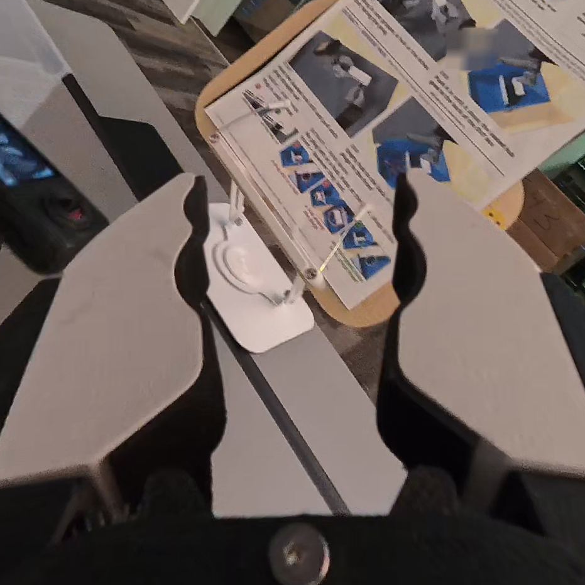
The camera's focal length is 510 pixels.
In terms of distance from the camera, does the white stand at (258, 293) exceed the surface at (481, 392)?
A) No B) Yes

B)

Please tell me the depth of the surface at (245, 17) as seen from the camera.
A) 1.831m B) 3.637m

B)

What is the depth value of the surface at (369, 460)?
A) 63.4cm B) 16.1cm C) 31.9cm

A)

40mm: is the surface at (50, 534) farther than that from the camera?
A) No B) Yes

B)

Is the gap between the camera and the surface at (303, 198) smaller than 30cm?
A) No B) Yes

A)

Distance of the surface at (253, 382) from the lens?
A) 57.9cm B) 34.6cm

A)

